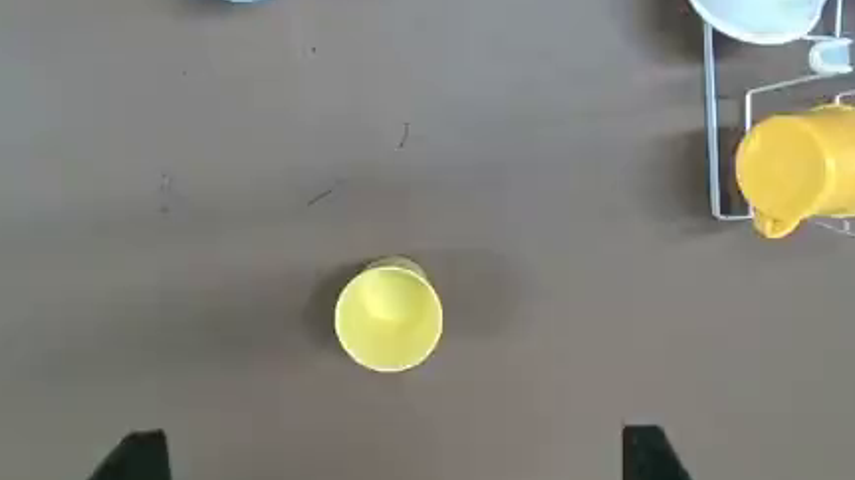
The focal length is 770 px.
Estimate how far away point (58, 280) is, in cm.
62.0
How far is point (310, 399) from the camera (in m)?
0.63
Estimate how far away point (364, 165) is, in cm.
61.5
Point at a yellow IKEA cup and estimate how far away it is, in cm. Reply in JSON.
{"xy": [824, 159], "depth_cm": 45.7}
